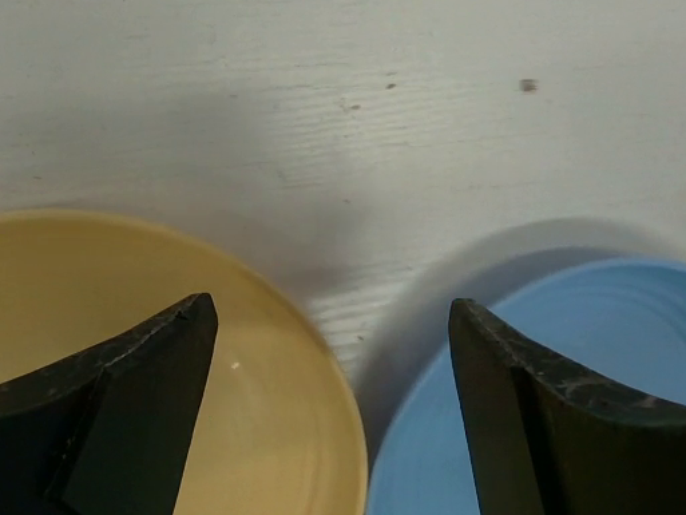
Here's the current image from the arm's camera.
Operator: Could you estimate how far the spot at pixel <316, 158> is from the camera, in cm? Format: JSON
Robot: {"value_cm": 19.2}
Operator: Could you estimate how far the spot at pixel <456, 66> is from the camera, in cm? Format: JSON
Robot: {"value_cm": 19.5}
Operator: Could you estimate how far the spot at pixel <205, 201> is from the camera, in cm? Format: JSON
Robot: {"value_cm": 18.7}
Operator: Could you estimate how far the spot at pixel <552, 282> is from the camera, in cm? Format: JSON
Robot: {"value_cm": 19.4}
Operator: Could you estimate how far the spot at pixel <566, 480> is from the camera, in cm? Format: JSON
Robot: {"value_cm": 6.8}
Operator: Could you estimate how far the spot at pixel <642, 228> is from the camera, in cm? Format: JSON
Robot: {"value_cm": 22.5}
